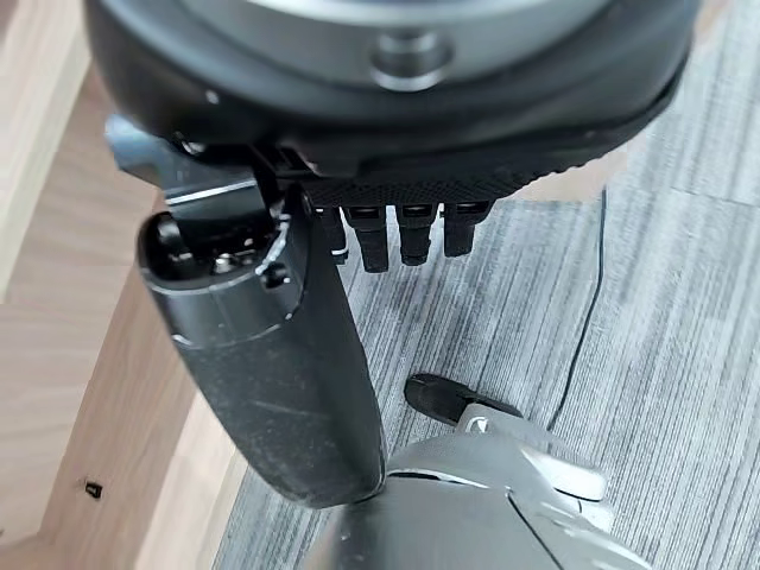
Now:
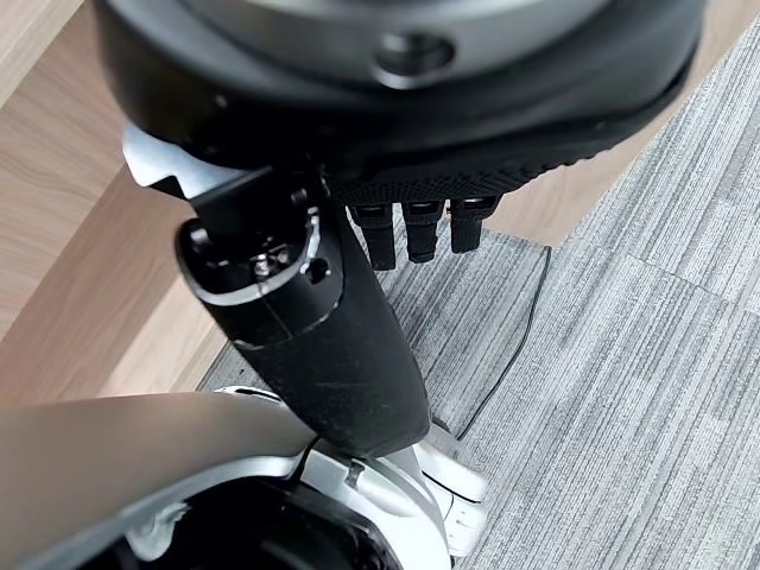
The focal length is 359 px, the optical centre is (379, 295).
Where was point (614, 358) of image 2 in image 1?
[682, 302]
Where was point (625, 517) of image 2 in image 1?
[727, 466]
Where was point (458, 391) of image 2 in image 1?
[522, 371]
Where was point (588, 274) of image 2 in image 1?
[633, 221]
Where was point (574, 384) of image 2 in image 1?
[643, 339]
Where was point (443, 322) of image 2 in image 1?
[489, 305]
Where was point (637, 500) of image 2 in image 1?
[736, 447]
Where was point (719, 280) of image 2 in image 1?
out of view
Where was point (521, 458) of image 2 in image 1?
[604, 428]
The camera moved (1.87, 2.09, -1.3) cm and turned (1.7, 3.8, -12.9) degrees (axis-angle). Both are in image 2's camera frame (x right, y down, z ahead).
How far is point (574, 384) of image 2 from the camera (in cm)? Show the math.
In image 1: (643, 339)
Lens distortion: small
Corrected for the turn = (643, 339) rotated by (-1.7, -3.8, 12.9) degrees = (593, 401)
Shift in x = 593 - 574 = 19 px
Pixels from centre = 593 - 379 = 214 px
Depth = (focal length * move right - pixels from centre * move ahead) / shift = (359 * 1.87 - 214 * (-1.3)) / 19 = (671.33 - (-278.2)) / 19 = 949.53 / 19 = 50.0 cm
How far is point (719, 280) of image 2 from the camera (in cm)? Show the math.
In image 1: out of view, so can't triangulate
Estimated depth: about 50.5 cm
